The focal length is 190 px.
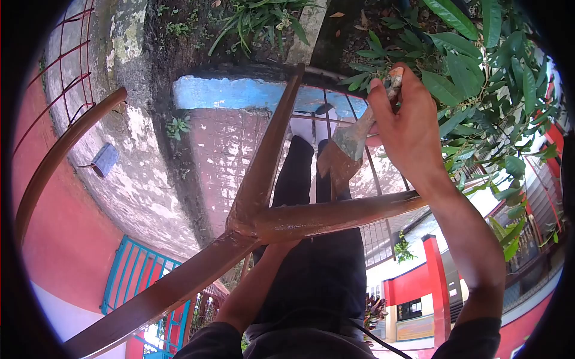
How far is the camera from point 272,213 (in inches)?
8.13

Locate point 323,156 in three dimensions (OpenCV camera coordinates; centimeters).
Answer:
(4.9, -3.7, 30.1)

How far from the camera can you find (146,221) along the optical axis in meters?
0.977

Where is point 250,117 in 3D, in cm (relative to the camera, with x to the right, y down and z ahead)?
(-17.9, -24.5, 70.2)

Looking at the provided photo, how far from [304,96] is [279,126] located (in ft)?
1.490

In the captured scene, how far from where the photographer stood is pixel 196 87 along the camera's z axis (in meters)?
0.533

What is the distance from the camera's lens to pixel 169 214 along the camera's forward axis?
2.776ft

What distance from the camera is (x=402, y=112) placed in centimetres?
15.3

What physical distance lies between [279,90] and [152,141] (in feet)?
1.679

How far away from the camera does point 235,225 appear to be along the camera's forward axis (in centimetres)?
18.6

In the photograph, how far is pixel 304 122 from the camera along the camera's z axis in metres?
0.864

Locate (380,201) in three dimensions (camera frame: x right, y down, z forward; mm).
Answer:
(119, 32, 234)

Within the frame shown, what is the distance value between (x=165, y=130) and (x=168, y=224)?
2.280 feet

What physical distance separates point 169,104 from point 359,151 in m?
0.648

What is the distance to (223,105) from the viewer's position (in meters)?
0.631

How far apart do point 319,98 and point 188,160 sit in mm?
681

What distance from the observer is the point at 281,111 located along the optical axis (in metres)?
0.403
